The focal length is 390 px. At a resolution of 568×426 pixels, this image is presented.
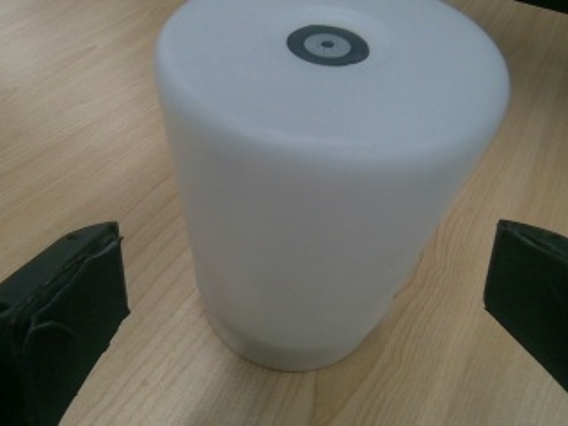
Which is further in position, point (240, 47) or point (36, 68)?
point (36, 68)

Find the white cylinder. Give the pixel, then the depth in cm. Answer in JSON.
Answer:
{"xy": [331, 178], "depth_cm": 7.5}

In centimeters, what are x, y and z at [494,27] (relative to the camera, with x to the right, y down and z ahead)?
(19.3, -17.1, 36.3)

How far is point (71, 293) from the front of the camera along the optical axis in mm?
67

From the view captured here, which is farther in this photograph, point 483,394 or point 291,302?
point 483,394

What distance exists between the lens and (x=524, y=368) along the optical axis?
6.68 inches

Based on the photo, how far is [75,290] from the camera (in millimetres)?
69

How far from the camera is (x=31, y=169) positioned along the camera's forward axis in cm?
21.7

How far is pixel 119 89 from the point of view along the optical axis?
26.9cm

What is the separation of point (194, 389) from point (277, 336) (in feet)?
0.159

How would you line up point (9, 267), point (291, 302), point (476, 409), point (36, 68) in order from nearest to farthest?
1. point (291, 302)
2. point (476, 409)
3. point (9, 267)
4. point (36, 68)

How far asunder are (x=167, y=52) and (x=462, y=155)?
68 mm

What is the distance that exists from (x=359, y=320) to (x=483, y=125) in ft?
0.251

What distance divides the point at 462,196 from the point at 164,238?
17.0 cm

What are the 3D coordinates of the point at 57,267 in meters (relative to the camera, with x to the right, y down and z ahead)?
(-0.041, 0.010, 0.067)

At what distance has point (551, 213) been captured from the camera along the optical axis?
0.226 m

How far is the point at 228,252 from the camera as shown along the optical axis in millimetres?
105

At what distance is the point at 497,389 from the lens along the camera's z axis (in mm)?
163
